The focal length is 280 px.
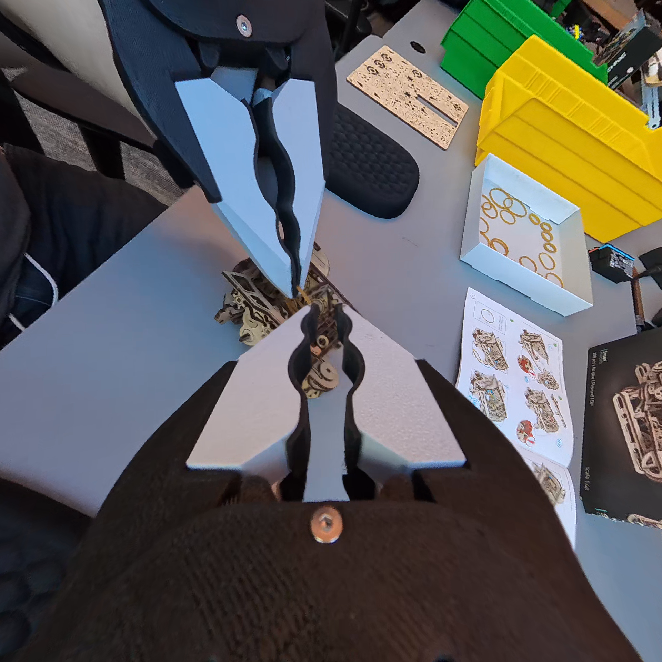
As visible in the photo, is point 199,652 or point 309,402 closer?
point 199,652

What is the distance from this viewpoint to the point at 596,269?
0.424m

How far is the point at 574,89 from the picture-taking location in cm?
45.7

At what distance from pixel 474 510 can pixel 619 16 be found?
6.483 ft

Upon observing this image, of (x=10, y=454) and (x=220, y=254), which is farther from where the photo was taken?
(x=220, y=254)

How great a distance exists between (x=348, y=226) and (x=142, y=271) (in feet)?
0.655

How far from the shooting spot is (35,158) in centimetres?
32.6

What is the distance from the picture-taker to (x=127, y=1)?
88mm

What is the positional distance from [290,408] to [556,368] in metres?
0.368

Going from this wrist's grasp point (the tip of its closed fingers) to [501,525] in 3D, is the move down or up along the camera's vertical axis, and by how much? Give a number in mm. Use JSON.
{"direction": "down", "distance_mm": 51}

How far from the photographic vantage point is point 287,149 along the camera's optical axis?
13.0 centimetres

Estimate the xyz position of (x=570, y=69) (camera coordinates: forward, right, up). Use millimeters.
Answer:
(442, 381, 415)

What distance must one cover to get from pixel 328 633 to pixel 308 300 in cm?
14.5

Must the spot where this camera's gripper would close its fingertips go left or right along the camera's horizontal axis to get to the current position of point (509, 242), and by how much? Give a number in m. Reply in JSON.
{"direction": "right", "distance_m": 0.249}

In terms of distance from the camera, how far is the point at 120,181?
382mm

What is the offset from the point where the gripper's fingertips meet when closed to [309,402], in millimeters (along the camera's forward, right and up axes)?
(68, -16, -70)

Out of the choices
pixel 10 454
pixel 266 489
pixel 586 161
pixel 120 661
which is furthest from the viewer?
pixel 586 161

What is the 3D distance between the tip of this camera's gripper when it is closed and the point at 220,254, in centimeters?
14.3

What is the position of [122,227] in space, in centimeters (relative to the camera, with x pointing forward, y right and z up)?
(34.1, -25.6, 12.7)

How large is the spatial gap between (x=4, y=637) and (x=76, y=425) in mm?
93

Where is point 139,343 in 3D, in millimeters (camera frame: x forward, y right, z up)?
(199, -138, -9)

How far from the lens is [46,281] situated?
0.284 meters

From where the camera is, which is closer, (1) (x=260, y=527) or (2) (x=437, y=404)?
(1) (x=260, y=527)

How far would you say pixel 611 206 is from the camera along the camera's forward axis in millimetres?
411

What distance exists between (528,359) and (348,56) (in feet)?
1.675

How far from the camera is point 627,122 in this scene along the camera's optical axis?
471 millimetres

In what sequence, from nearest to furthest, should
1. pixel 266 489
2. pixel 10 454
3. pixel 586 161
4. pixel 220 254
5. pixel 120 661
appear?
pixel 120 661, pixel 266 489, pixel 10 454, pixel 220 254, pixel 586 161
